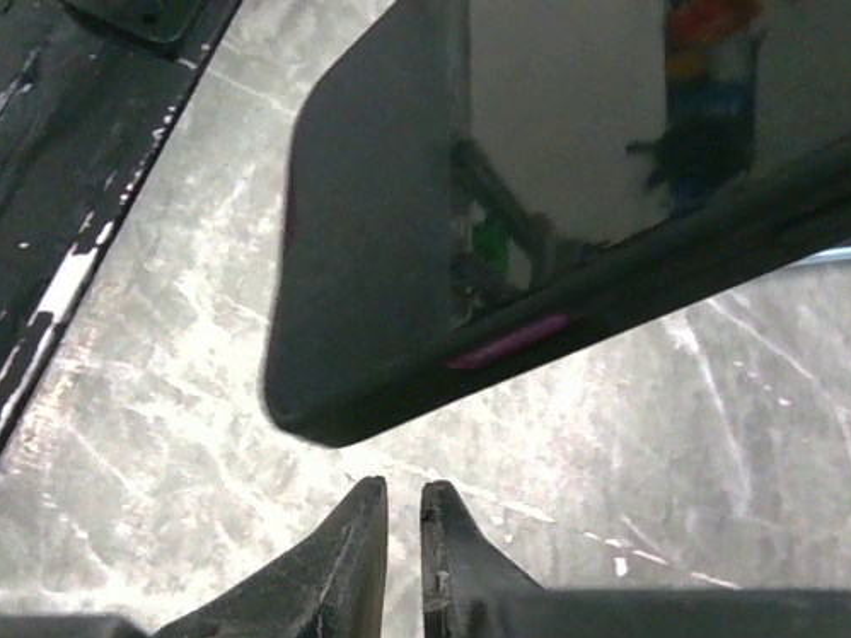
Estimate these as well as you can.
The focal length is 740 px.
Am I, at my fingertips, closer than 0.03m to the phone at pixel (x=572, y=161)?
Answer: nope
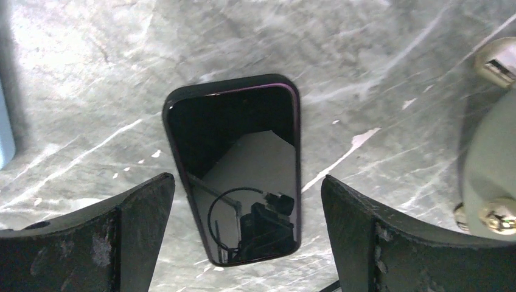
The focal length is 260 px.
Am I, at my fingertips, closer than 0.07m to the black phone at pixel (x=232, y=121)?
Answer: yep
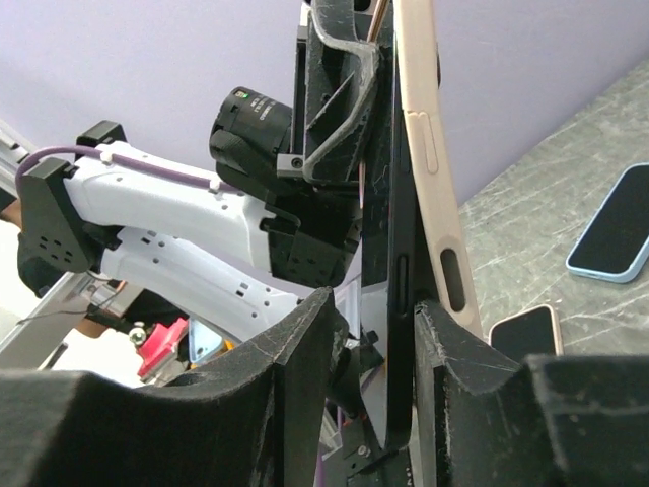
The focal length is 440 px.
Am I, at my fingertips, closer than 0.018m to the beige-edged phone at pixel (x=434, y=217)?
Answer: nope
